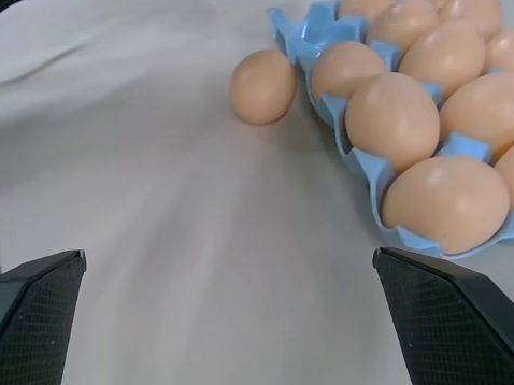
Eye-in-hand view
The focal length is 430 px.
> In the photo, is the loose egg right or left of the carton at (370, 176)? Answer in JSON.
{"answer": "left"}
> Is the loose egg too wide for the jaws at an opening of 87 millimeters? Answer in JSON.
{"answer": false}
> On screen, must the carton at (370, 176) move down or up to reach the loose egg? Answer in JSON.
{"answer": "up"}
